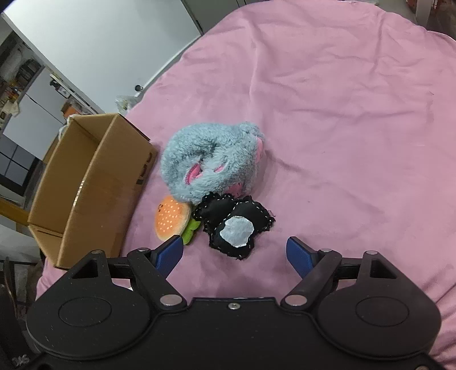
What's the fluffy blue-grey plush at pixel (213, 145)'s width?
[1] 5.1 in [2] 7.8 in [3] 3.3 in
3
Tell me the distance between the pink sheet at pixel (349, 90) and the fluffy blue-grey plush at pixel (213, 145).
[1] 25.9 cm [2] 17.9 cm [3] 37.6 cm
2
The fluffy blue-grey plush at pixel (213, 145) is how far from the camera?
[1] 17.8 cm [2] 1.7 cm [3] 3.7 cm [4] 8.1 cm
1
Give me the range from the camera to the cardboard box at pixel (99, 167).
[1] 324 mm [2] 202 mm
2
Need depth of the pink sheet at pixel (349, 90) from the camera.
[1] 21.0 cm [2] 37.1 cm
1
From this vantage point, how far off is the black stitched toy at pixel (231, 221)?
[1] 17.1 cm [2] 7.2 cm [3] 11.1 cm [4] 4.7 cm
1
